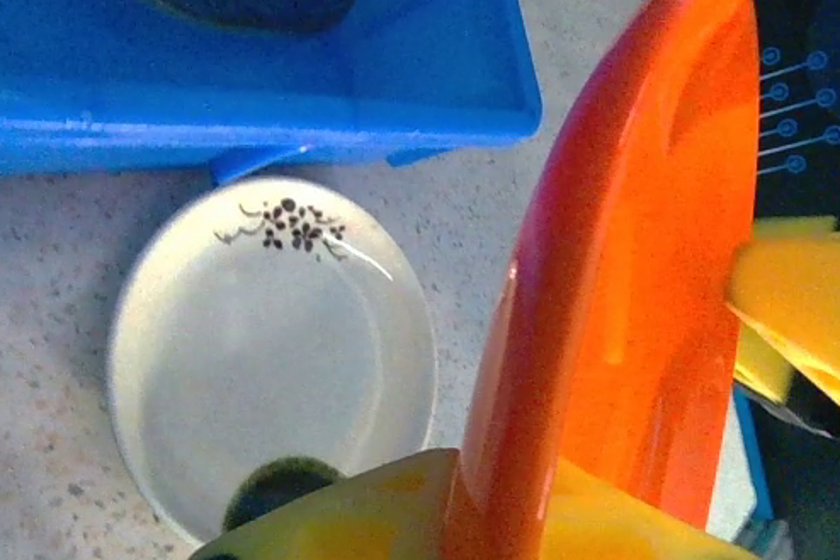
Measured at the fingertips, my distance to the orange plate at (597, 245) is 50 millimetres.
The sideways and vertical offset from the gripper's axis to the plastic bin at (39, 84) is 87 millimetres left and 42 millimetres up.
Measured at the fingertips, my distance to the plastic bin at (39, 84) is 115 millimetres.
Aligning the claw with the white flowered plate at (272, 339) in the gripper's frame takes 83 millimetres left and 86 millimetres down.
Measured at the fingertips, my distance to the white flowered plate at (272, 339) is 198 millimetres.
